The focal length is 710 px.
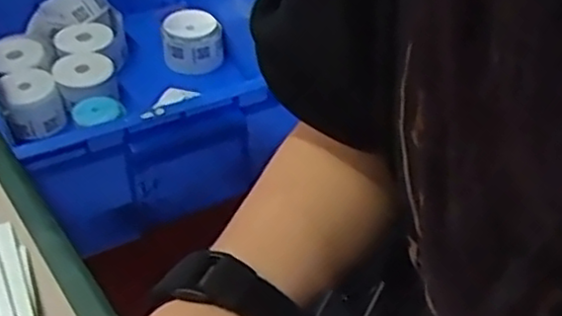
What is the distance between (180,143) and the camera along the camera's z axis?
25.34 inches

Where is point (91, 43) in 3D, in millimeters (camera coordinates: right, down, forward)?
(-228, -137, 904)

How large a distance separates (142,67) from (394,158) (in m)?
0.697

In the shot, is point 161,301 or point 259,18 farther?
point 259,18

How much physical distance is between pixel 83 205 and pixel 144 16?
383 mm

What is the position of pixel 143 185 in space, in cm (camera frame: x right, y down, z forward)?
(-12.5, 2.6, 67.1)

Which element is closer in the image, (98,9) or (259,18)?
(259,18)

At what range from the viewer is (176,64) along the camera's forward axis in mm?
892

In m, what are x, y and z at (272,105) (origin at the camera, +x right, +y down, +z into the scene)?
(-0.008, -0.049, 0.669)

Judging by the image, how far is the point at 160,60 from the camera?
0.958 m

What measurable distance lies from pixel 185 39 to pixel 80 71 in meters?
0.126

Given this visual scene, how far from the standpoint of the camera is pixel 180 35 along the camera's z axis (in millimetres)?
883

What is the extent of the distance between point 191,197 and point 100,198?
0.091m

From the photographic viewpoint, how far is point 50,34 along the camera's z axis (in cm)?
90.4

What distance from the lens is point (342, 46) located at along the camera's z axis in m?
0.270

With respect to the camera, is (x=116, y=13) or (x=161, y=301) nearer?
(x=161, y=301)

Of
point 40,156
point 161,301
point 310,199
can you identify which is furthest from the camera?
point 40,156

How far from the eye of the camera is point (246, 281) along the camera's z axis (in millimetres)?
259

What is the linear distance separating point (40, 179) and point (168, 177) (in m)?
0.110

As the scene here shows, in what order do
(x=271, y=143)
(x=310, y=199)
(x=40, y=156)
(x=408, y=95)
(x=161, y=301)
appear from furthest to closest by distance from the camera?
(x=271, y=143)
(x=40, y=156)
(x=310, y=199)
(x=161, y=301)
(x=408, y=95)

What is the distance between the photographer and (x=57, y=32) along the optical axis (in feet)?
2.978

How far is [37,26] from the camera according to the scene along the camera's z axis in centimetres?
92.0

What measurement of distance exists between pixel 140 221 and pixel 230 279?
0.478 metres
